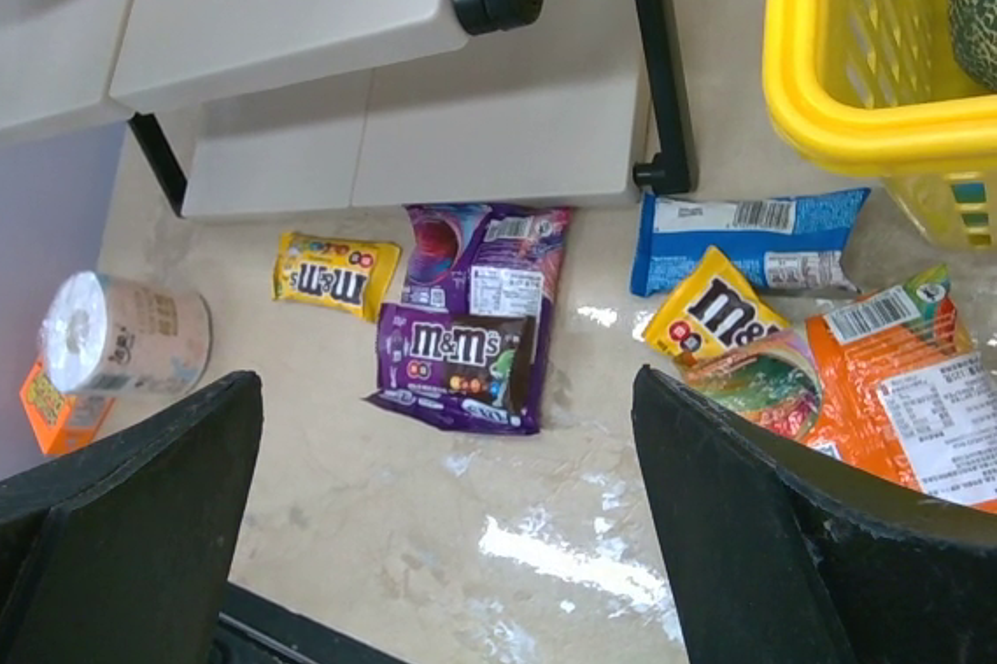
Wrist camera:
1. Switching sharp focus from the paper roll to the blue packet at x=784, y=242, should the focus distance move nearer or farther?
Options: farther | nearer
nearer
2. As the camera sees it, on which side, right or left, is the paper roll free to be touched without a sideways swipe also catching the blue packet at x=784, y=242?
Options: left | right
left
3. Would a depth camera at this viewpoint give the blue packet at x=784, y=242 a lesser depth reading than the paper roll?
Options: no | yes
yes
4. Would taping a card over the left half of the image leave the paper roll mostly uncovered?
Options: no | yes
no
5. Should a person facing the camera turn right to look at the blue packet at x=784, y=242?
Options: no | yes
no
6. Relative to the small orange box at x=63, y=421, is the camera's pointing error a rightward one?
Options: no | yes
yes
